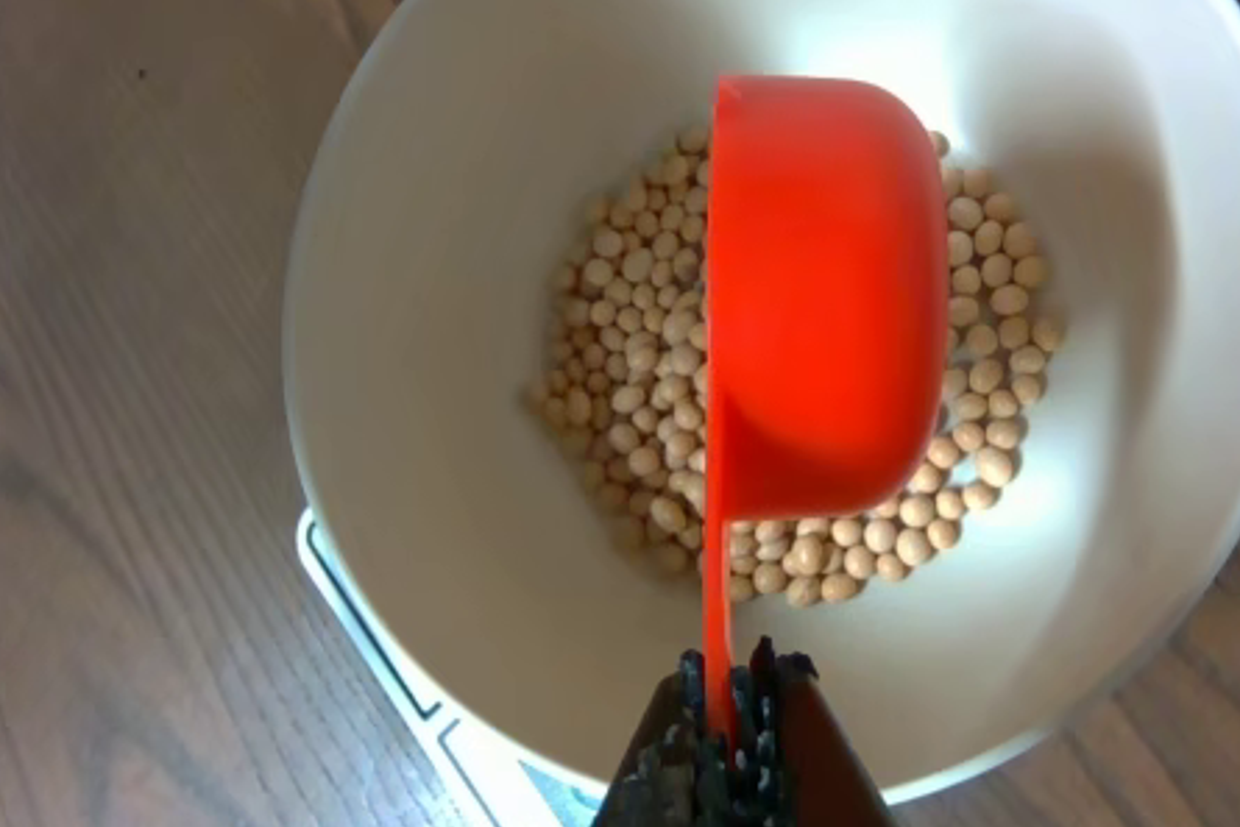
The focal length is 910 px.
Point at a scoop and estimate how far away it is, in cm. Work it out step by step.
Pixel: (826, 229)
Edge pixels: (708, 408), (934, 411)
Size in pixels = √((934 − 708)² + (411 − 408)²) = 226 px
Physical size ≈ 2.7 cm
Distance from the camera = focal length × physical size ÷ size in pixels = 910 × 2.7 ÷ 226 = 10.9 cm
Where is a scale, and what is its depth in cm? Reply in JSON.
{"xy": [530, 814], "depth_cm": 23.4}
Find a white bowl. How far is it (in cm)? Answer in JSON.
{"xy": [1057, 37], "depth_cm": 15.6}
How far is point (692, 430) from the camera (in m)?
0.20
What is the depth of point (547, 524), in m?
0.20
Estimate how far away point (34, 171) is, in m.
0.34
